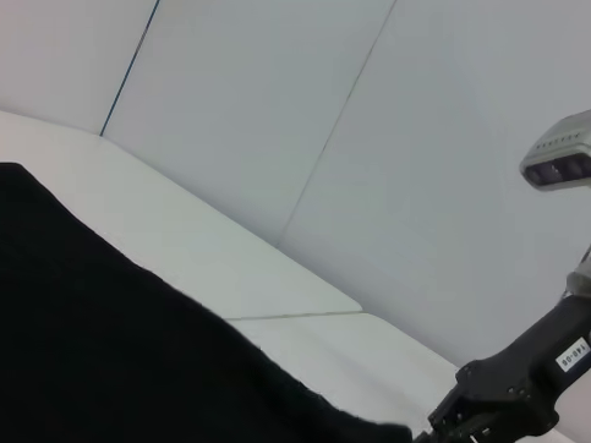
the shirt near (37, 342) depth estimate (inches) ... 20.1
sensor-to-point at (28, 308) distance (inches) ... 21.5
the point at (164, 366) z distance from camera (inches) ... 22.3
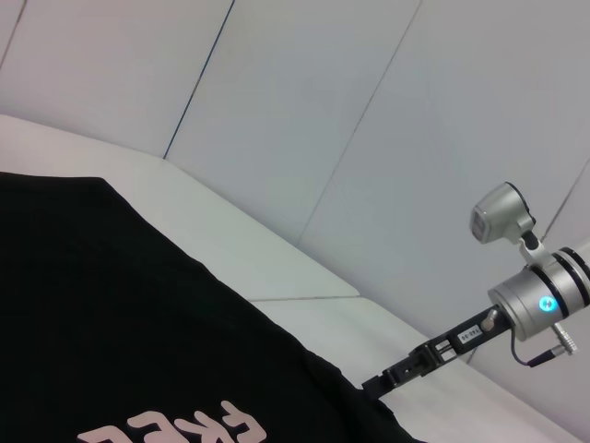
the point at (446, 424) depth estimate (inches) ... 26.0
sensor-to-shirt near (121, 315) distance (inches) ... 20.1
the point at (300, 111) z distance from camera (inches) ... 44.2
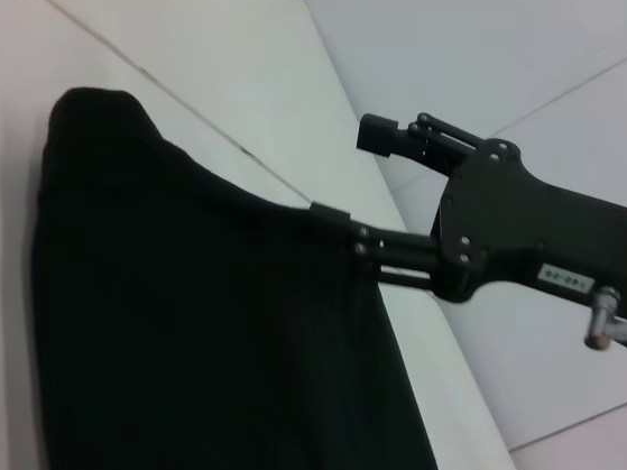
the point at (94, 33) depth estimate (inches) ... 14.2
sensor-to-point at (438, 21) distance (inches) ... 40.1
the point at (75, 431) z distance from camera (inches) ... 7.9
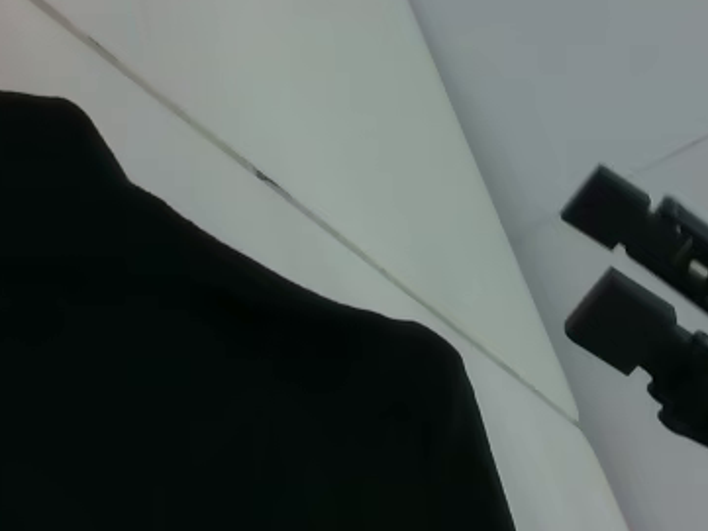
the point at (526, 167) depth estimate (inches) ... 40.0
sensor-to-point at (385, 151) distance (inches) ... 29.0
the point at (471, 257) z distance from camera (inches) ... 32.5
